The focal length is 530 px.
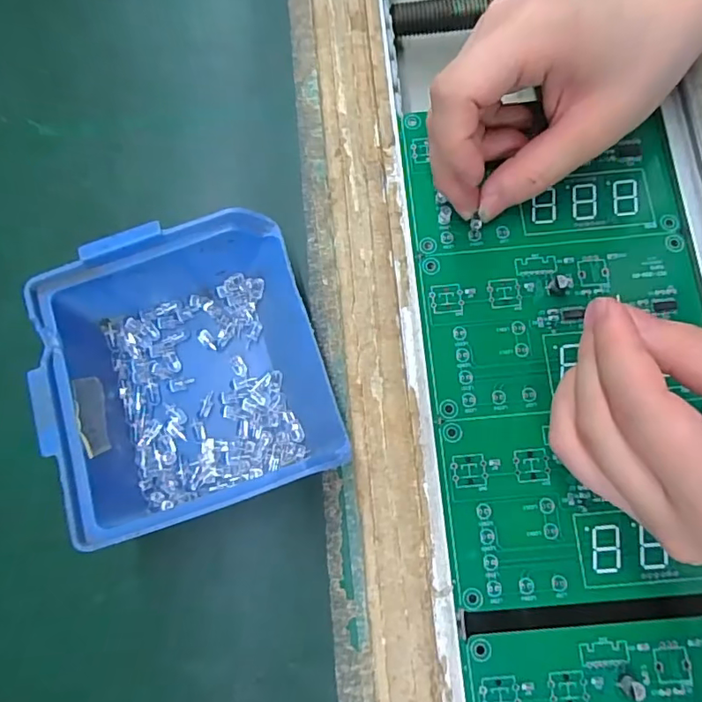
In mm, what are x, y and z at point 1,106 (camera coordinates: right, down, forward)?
(-174, -122, 267)

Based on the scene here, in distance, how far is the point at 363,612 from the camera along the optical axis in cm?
20.5

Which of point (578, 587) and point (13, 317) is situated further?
point (13, 317)

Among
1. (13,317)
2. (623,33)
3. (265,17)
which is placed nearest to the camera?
(623,33)

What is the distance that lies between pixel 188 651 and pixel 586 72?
0.880 feet

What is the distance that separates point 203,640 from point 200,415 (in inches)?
3.45

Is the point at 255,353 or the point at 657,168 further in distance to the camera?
the point at 657,168

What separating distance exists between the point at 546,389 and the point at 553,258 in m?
0.06

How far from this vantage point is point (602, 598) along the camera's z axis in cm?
21.5

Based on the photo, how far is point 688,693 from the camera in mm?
206

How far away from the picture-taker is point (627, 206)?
25.2cm

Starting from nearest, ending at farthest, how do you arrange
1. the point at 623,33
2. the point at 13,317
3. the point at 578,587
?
the point at 623,33 < the point at 578,587 < the point at 13,317

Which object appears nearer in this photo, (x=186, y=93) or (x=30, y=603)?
(x=30, y=603)

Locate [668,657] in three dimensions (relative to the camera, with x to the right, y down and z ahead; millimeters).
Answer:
(125, 121, 210)

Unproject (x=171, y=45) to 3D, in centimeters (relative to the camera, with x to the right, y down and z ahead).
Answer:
(-9.1, -15.5, 27.2)

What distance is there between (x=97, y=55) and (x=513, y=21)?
20.6cm

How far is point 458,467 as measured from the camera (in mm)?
228

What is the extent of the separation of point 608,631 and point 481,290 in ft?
0.49

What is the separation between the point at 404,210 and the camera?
0.826ft

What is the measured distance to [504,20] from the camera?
19.4 cm

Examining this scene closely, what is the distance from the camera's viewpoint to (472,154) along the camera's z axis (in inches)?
8.24

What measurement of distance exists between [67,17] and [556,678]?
38.4cm

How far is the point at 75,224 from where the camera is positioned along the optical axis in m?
0.25
